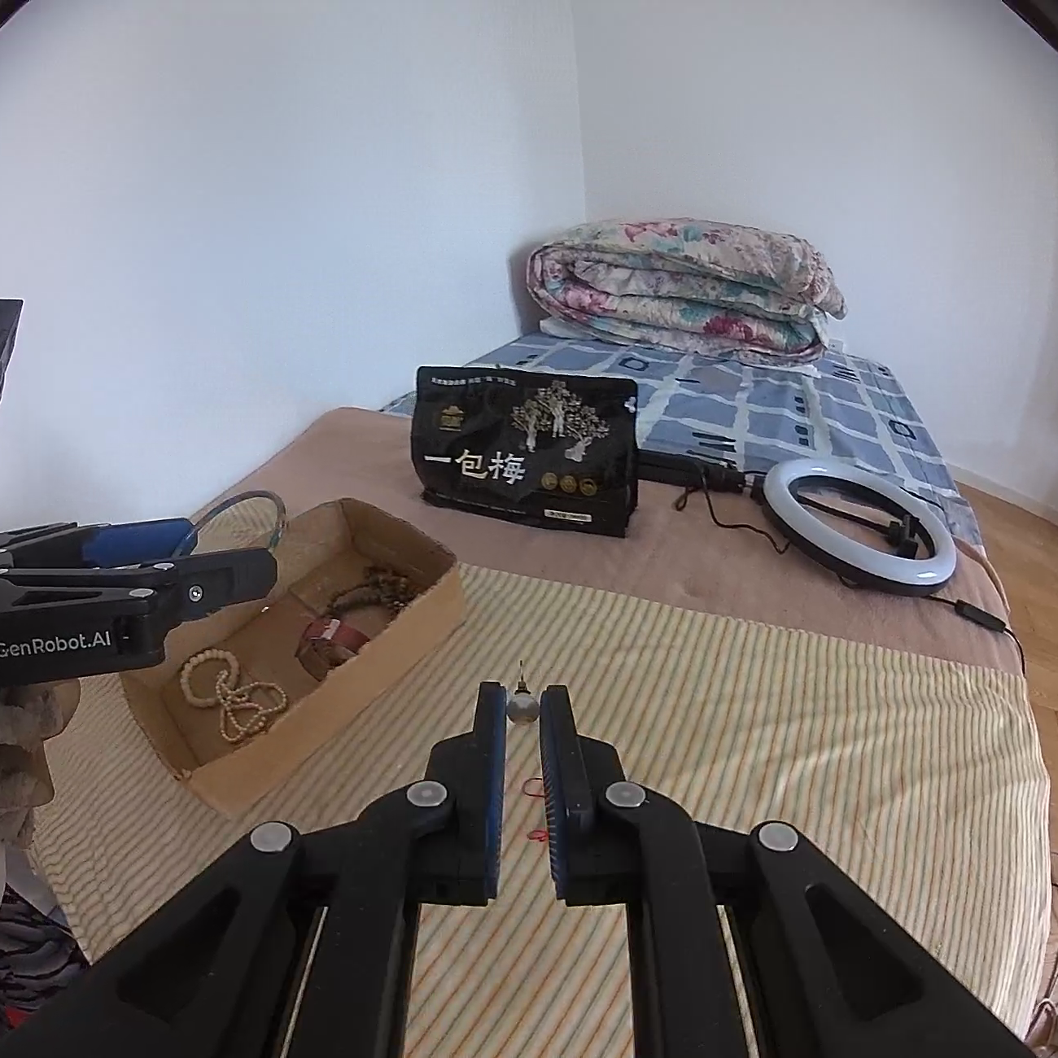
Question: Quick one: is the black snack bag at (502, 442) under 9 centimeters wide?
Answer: no

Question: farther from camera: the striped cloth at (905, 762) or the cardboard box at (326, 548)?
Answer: the cardboard box

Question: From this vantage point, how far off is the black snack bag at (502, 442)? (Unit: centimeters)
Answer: roughly 49.4 centimeters

